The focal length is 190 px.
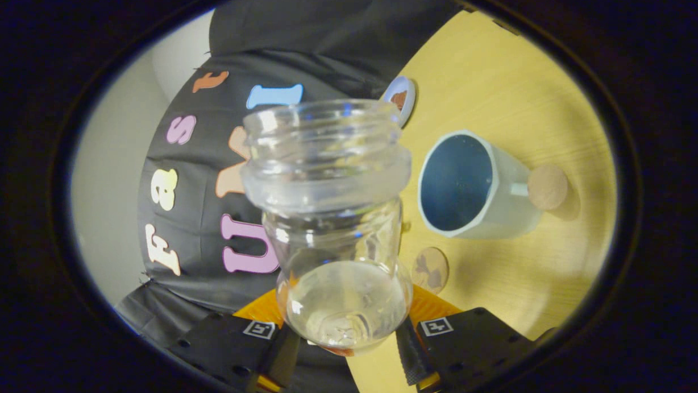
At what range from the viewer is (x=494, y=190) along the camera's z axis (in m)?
0.081

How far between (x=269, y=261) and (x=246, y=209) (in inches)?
10.50

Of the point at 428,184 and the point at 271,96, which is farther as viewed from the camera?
the point at 271,96

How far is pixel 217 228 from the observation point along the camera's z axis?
25.24 inches

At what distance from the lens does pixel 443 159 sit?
142 millimetres

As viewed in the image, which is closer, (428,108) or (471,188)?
(471,188)

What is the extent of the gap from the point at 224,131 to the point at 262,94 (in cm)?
27.7

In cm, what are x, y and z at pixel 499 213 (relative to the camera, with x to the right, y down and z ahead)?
(9.0, 1.0, 8.4)

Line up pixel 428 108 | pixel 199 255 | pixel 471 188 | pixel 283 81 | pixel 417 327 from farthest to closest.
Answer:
pixel 283 81
pixel 199 255
pixel 428 108
pixel 471 188
pixel 417 327

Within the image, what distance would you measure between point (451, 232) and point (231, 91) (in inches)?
44.38

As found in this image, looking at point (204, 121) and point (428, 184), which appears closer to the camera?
point (428, 184)

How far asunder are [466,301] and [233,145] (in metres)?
0.940

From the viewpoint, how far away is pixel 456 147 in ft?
0.435

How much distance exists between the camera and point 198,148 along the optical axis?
2.155 feet

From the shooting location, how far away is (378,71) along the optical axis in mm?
769

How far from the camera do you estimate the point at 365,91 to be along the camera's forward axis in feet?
2.492

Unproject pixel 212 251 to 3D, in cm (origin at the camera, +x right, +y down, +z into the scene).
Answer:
(-60.7, 27.0, 62.4)

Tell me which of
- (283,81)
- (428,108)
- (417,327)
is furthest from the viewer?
(283,81)

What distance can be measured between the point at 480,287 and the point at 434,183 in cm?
15.6

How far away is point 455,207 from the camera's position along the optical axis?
0.469ft

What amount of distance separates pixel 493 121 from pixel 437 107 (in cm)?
16.0

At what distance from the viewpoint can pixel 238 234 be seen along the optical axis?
0.658m

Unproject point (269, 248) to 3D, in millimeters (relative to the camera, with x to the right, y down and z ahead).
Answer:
(-324, 241, 683)
